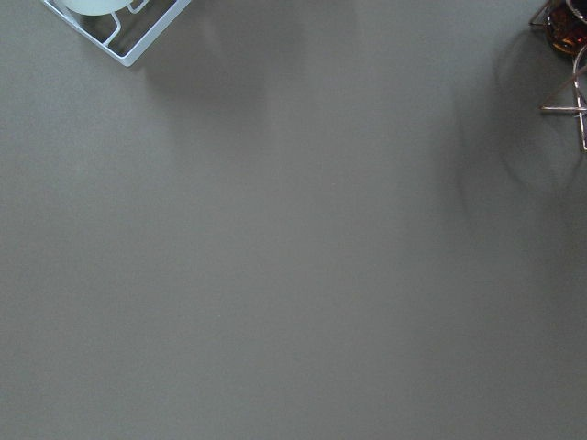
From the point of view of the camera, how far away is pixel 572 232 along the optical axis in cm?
38.0

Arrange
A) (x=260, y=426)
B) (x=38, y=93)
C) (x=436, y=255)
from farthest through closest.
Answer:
(x=38, y=93)
(x=436, y=255)
(x=260, y=426)

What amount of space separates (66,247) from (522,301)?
399mm

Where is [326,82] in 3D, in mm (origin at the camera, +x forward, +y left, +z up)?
(406, -31, 133)

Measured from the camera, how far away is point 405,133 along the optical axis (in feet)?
1.30

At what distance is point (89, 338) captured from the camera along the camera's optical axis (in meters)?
0.36

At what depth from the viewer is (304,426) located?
13.64 inches

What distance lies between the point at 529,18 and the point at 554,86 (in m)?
0.07

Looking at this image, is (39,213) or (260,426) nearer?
(260,426)

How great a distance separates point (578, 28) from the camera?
1.291 feet

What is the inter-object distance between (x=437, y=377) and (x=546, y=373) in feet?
0.30

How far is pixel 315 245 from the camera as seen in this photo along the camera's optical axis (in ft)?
1.23

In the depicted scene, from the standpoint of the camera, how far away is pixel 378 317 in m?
0.36

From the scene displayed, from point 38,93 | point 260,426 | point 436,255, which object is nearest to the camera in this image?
point 260,426

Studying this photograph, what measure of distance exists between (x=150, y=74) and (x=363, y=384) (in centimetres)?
34.1

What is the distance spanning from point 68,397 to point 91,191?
0.576ft

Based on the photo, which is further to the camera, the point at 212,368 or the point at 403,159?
the point at 403,159

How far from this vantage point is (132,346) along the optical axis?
357 mm

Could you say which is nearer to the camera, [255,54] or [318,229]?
[318,229]

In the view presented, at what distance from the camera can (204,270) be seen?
0.37 meters

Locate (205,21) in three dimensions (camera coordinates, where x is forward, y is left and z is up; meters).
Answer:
(0.418, 0.086, 0.197)

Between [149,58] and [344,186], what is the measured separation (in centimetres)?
22.4

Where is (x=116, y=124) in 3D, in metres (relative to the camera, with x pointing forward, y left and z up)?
(0.396, 0.165, 0.091)
